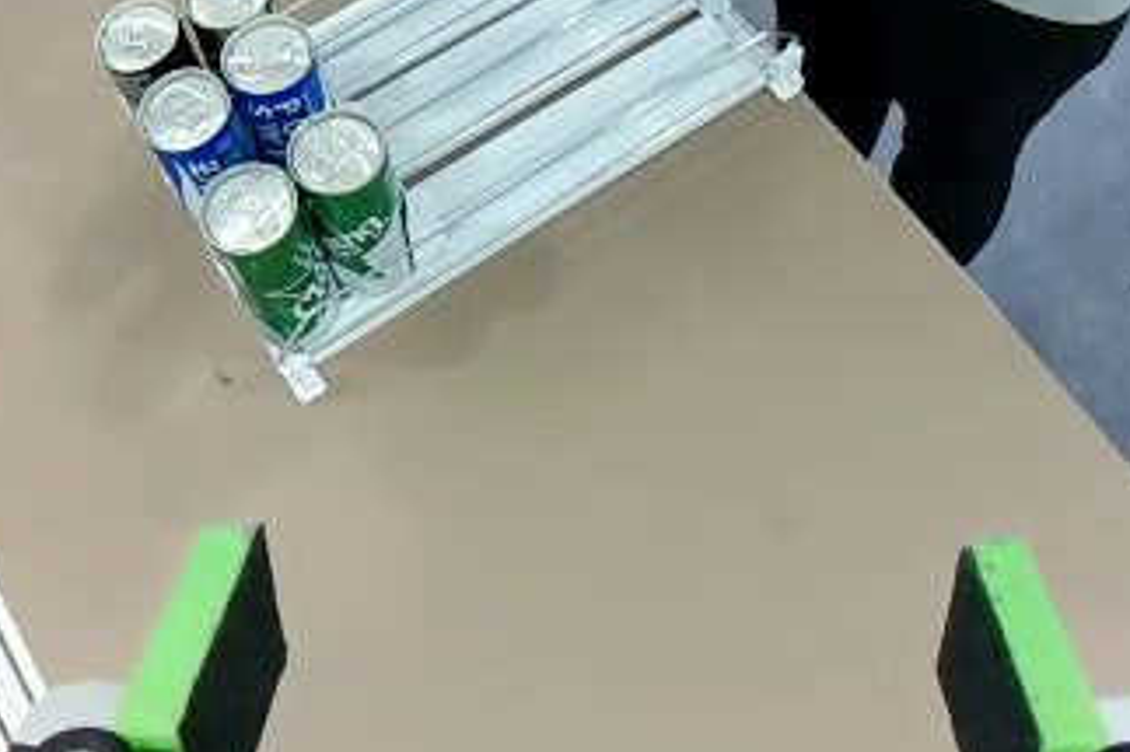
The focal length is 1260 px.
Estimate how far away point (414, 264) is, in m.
0.754
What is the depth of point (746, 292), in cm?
75.5
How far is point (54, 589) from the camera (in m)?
0.671
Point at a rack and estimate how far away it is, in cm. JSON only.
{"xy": [565, 43], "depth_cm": 83.0}
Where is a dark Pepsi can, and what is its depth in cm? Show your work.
Position in the image: (190, 127)
Edges: (158, 154), (230, 104)
Span in the image = sqrt((230 - 158)**2 + (154 - 104)**2) = 88 px
Actual span ~ 4.7 cm
Distance = focal length * actual span / span in the image = 1260 * 4.7 / 88 = 67.3 cm
